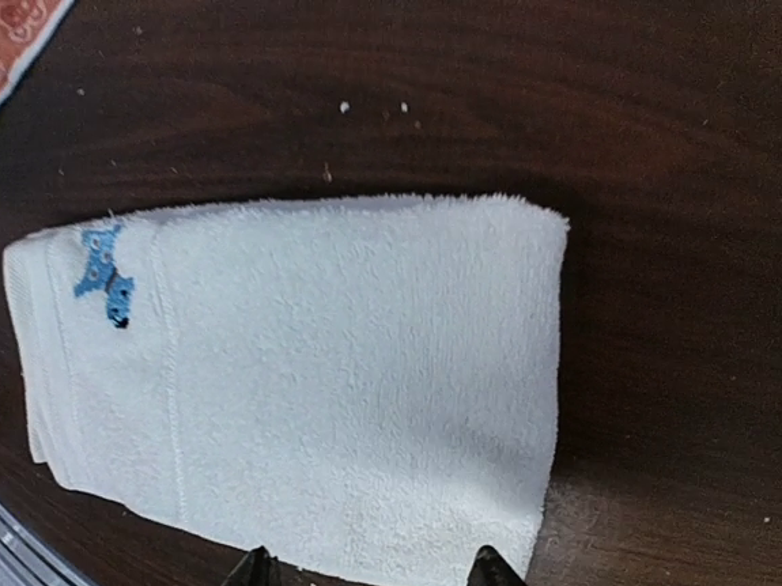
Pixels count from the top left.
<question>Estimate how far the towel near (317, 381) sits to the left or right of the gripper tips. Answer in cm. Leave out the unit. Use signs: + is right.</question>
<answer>-1.7</answer>
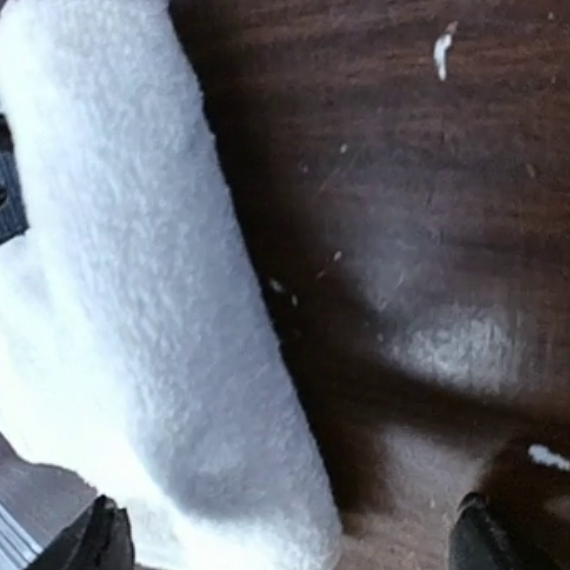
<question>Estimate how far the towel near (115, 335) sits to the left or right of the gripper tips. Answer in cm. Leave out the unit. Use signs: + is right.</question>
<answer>-2.9</answer>
